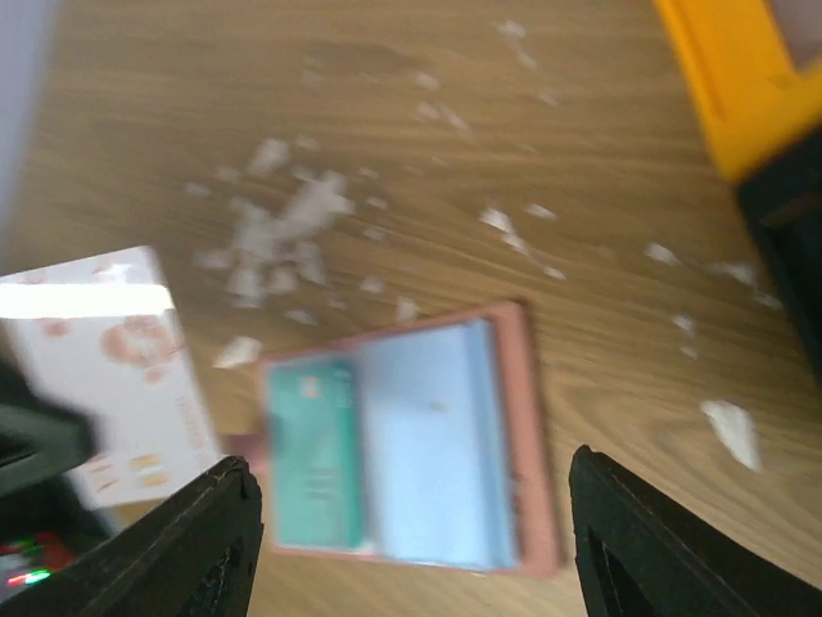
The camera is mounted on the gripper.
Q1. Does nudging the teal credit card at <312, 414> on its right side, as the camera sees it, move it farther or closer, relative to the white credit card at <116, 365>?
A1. Closer.

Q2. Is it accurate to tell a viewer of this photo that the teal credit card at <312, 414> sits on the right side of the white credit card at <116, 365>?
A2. Yes.

